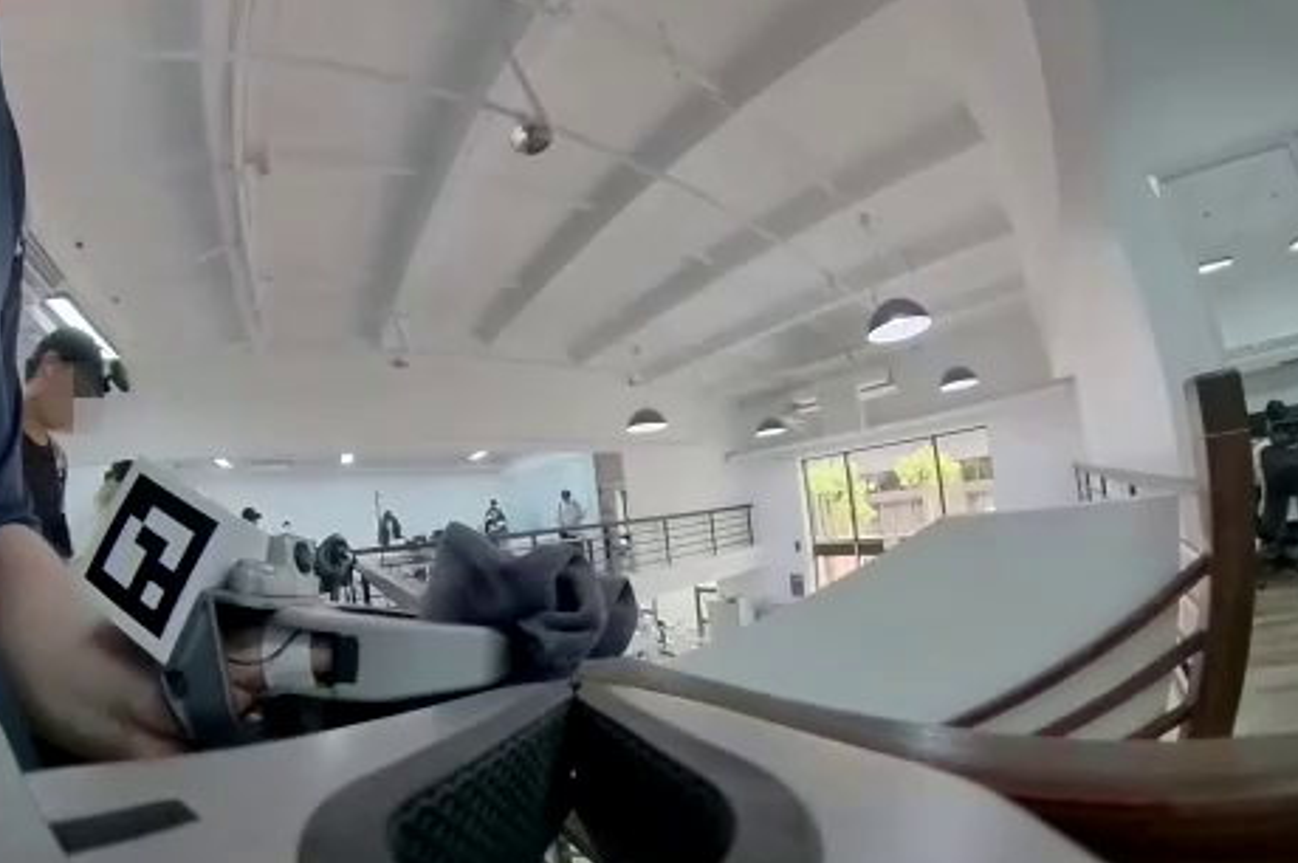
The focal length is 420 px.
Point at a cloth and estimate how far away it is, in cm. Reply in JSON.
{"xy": [562, 613], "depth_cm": 17.6}
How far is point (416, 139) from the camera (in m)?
2.304
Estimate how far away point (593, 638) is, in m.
0.174
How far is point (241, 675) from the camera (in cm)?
13.8
